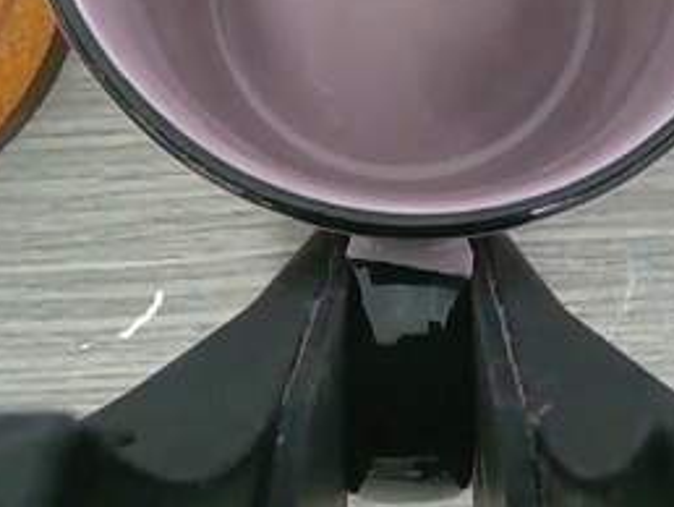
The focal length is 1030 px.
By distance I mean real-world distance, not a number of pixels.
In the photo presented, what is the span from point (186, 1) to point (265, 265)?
76 mm

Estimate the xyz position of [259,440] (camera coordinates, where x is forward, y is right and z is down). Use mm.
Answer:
(79, -5, 13)

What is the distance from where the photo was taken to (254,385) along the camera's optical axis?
91mm

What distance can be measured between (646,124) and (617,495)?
0.216 feet

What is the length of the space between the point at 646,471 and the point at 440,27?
12.1cm

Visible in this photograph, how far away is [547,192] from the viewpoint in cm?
10.6

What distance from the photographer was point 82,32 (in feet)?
0.359

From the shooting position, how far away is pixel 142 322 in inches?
8.30

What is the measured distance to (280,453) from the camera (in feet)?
0.286

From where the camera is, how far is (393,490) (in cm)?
12.8

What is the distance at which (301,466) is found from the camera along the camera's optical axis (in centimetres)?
9.4

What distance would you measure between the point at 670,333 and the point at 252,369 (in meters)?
0.134

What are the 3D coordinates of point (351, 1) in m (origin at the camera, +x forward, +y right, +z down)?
(0.158, 0.002, -0.040)

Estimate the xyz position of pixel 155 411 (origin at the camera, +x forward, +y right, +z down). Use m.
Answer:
(0.085, -0.014, 0.012)

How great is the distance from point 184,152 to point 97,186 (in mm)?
107

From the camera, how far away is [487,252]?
12.9 centimetres

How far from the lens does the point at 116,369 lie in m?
0.212
